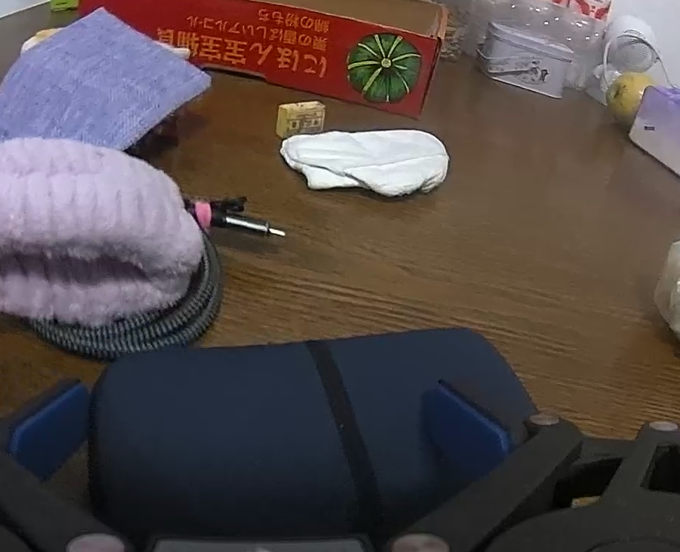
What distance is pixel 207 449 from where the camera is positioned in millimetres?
115

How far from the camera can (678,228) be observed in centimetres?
38.5

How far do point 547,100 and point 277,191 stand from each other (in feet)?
1.430

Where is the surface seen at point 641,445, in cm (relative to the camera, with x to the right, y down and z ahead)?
(5.2, 2.9, 8.1)

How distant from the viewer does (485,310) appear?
0.822 feet

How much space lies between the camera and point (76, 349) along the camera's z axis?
17.6cm

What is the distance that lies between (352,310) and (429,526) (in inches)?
6.69

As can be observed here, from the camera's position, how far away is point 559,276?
0.287 meters

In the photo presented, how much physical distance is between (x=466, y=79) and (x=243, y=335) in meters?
0.476

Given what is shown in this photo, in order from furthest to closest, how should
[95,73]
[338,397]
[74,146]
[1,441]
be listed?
[95,73]
[74,146]
[338,397]
[1,441]

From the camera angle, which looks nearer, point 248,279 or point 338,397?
point 338,397

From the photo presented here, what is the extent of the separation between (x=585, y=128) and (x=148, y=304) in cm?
50.5

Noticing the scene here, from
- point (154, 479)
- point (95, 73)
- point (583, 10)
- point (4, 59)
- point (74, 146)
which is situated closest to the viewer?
point (154, 479)

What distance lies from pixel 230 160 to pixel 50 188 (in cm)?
17.1

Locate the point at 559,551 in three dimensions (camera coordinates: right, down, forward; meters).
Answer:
(0.027, 0.033, 0.057)

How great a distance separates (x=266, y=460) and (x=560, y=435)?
6.2cm

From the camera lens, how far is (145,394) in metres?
0.123

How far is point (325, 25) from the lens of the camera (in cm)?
39.9

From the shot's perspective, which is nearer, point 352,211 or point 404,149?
point 352,211

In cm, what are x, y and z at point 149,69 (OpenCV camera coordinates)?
(-11.0, -12.3, 29.6)

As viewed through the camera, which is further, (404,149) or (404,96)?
(404,96)

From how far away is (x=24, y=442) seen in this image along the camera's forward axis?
86mm

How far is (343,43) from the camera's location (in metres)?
0.406
